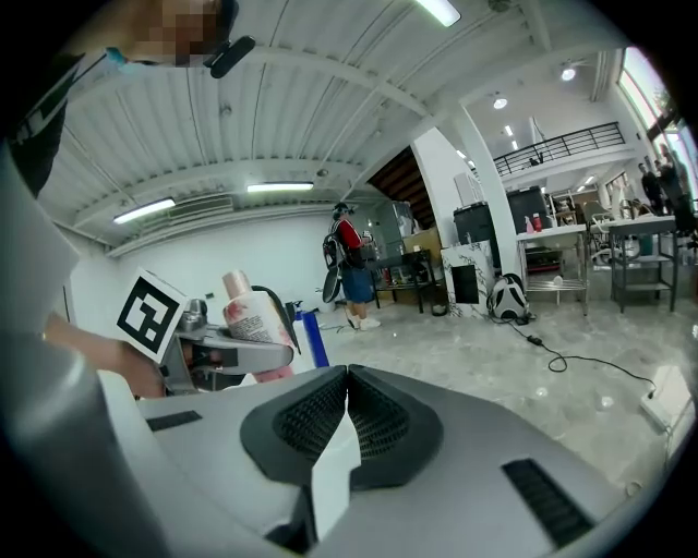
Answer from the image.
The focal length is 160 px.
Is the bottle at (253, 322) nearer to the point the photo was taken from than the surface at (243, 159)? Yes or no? Yes
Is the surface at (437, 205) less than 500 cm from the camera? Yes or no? Yes
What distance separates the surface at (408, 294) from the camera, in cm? 288 cm
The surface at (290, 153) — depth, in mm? 2161 mm
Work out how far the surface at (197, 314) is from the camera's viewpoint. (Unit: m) 0.16 m
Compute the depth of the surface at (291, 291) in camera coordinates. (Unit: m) 3.70 m
